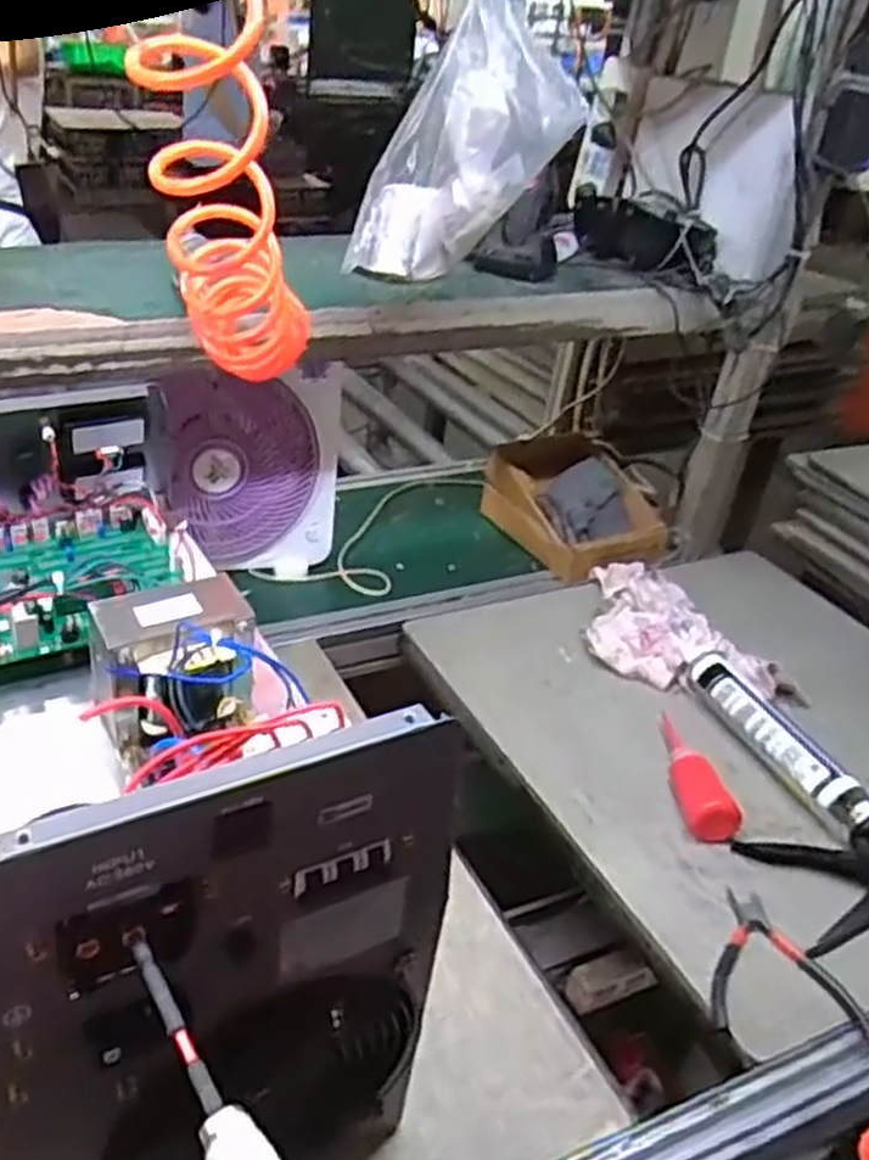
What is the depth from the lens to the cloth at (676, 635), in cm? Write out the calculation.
Edges: (616, 562), (798, 704)
True size parallel to the image plane: about 29.0 cm
Apparent size = sqrt((798 - 616)^2 + (704 - 562)^2) = 231 px
Focal length: about 900 px
Distance = focal length * true size / apparent size = 900 * 29.0 / 231 = 113.0 cm
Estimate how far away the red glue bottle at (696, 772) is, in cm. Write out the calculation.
Edges: (661, 720), (735, 840)
True size parallel to the image plane: about 14.6 cm
Apparent size = sqrt((735 - 661)^2 + (840 - 720)^2) = 141 px
Distance = focal length * true size / apparent size = 900 * 14.6 / 141 = 93.2 cm
